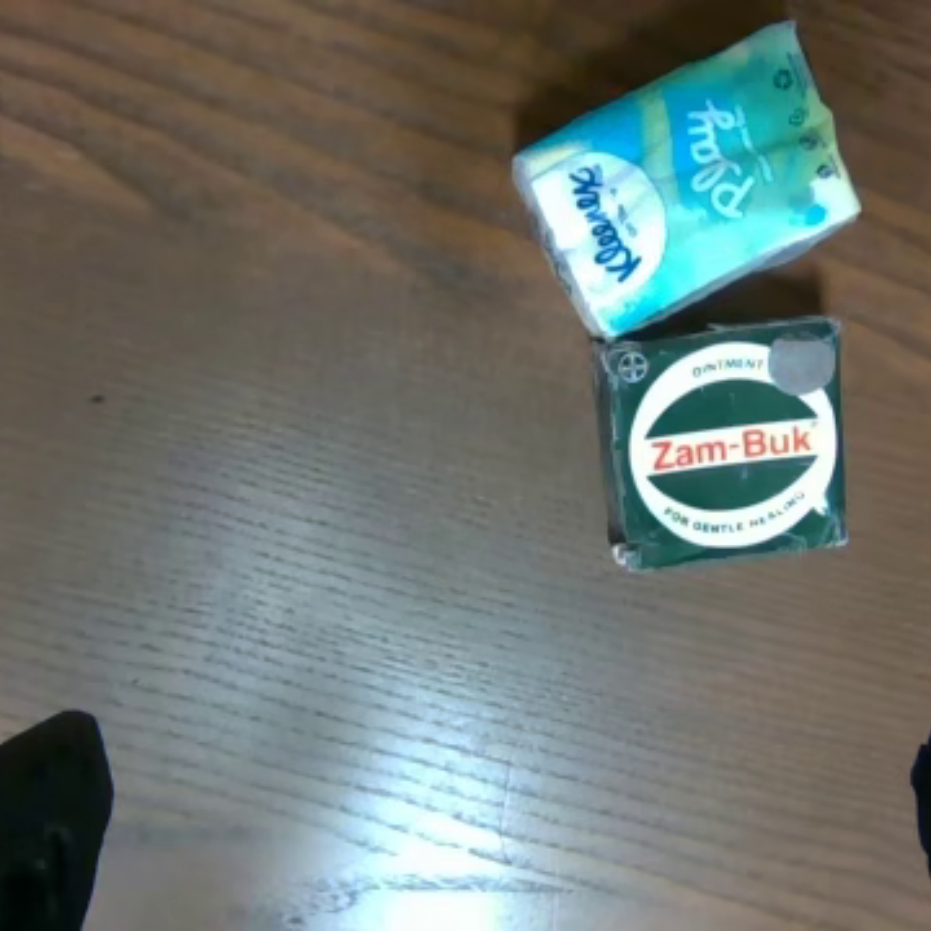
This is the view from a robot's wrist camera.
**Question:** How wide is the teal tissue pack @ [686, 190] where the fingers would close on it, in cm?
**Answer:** About 5.0 centimetres.

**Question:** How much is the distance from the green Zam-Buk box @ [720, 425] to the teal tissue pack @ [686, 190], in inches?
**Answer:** Roughly 2.4 inches.

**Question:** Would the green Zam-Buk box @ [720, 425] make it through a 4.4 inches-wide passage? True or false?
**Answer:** true

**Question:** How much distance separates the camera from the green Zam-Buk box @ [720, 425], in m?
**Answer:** It's roughly 0.223 metres from the lens.

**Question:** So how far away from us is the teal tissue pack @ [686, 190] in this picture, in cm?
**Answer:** Approximately 20.2 centimetres.

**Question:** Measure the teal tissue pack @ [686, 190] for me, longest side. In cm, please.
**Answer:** It's 7.6 centimetres long.

